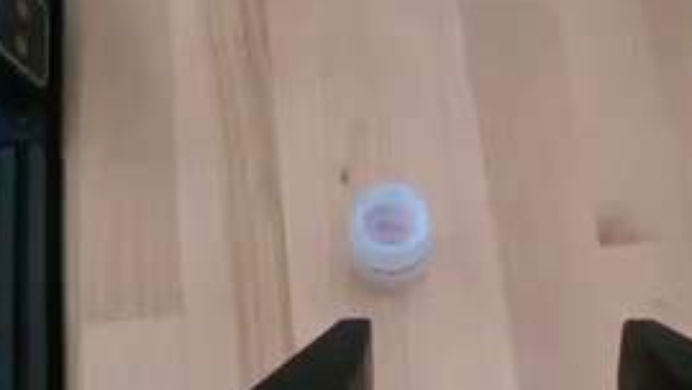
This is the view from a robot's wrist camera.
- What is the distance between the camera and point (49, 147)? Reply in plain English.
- Estimated at 392 mm.
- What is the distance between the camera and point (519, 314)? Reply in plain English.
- Estimated at 361 mm.
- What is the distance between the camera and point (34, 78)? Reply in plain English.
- Estimated at 377 mm.
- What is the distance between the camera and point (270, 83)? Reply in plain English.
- Estimated at 400 mm.
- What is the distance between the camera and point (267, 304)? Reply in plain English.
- Estimated at 368 mm.
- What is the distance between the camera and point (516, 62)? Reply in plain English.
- Estimated at 398 mm.
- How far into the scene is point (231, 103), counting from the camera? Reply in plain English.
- 398 mm.
